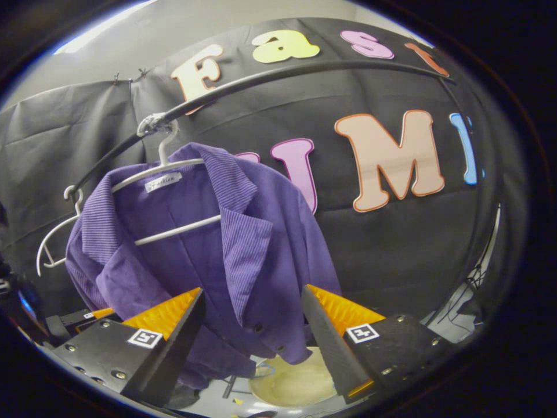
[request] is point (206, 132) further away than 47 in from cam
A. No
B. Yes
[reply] A
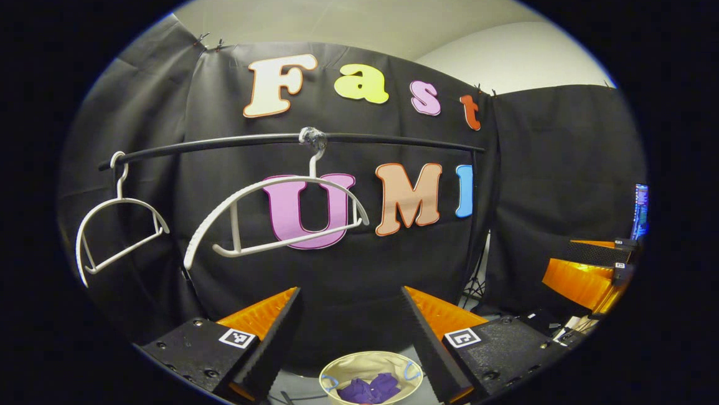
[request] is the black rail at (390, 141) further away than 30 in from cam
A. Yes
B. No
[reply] B
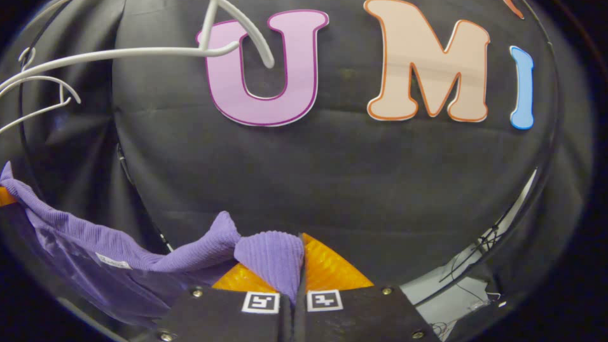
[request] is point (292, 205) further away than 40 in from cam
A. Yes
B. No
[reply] B
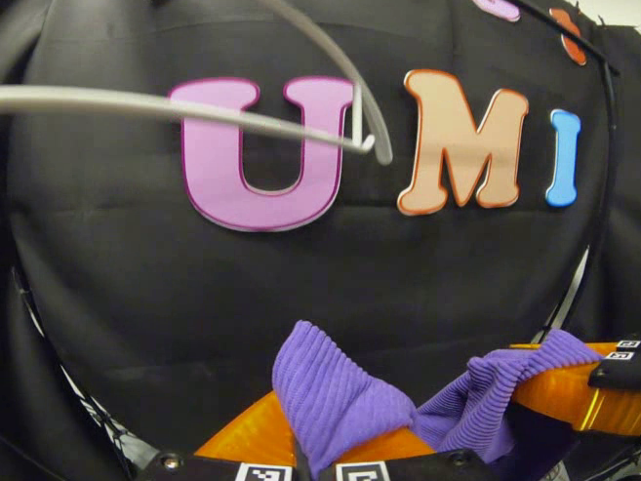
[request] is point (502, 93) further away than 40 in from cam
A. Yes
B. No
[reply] B
